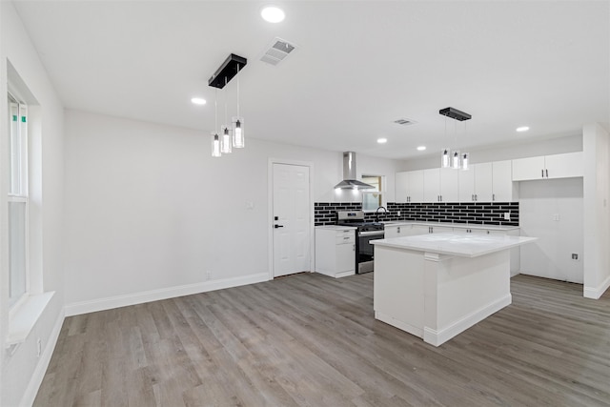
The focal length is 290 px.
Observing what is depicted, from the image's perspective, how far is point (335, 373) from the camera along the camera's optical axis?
2203mm

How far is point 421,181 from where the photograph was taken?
6.53m

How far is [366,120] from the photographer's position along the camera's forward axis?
378 centimetres

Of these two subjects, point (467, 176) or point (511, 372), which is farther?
point (467, 176)

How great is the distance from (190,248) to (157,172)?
1.16 meters

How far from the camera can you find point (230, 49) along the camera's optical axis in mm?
2072

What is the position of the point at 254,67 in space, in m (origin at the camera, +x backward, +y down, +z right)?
(-2.33, -1.11, -0.42)

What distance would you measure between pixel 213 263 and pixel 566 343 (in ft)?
13.7

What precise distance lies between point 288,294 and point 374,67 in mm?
3124

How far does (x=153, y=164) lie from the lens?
3.88 metres

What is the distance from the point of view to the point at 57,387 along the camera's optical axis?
6.74 feet

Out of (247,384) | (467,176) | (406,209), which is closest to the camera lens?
(247,384)

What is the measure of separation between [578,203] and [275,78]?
17.2 ft

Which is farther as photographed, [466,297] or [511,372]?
[466,297]

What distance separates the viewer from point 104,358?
7.98 ft

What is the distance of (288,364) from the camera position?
2332 millimetres

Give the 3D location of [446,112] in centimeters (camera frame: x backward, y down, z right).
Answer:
(-335, -106, 166)

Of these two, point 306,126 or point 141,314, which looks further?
point 306,126

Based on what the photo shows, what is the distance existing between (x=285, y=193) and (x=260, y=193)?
0.51 metres

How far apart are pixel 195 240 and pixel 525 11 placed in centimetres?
417

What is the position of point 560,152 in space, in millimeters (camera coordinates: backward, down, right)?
(-4727, -835, 4229)

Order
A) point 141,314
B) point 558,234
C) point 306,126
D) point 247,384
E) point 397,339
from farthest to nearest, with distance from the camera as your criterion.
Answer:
point 558,234 > point 306,126 > point 141,314 > point 397,339 > point 247,384

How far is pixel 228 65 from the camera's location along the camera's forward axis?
7.27 feet
